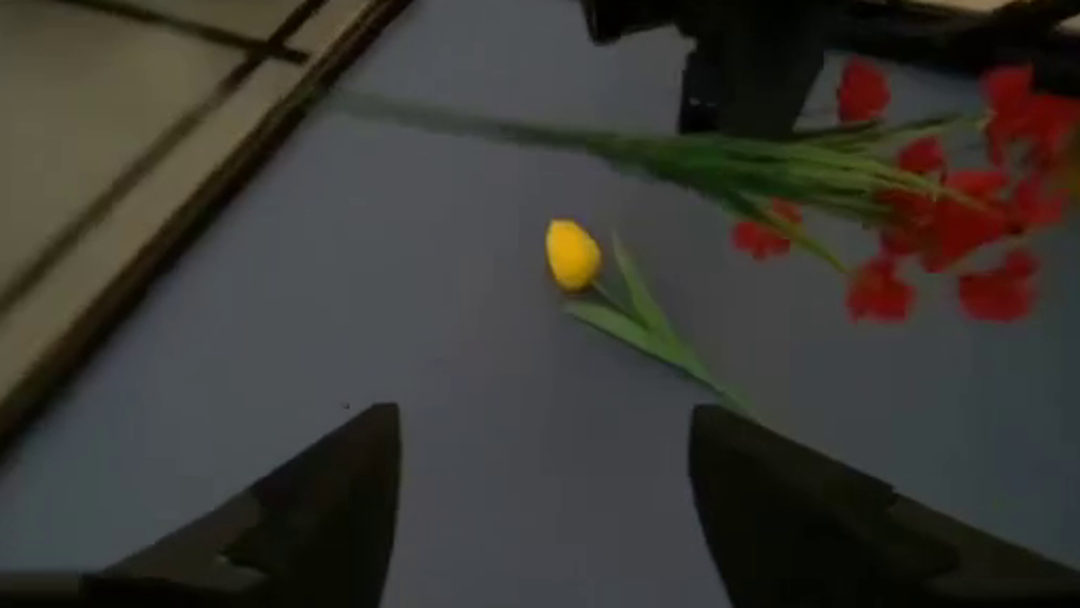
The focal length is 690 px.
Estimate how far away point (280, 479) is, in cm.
7.7
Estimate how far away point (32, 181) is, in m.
1.824
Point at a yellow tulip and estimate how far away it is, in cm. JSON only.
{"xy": [572, 248], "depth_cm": 46.6}
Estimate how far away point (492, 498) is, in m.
0.399
